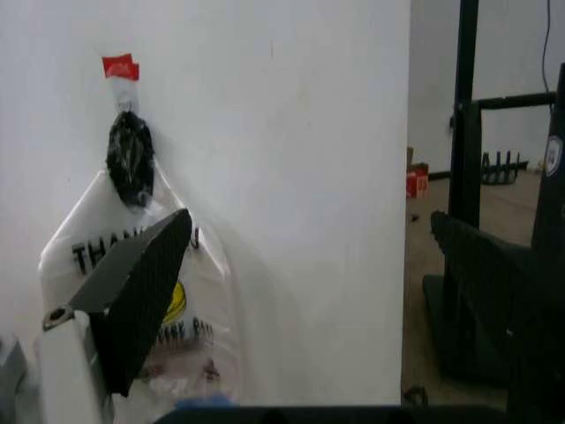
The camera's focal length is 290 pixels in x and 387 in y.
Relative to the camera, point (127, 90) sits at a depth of 50 cm.
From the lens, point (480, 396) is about 78 cm away.
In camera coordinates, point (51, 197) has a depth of 52 cm.
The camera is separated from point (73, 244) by 48 cm.
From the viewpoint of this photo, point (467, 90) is 91 cm away.
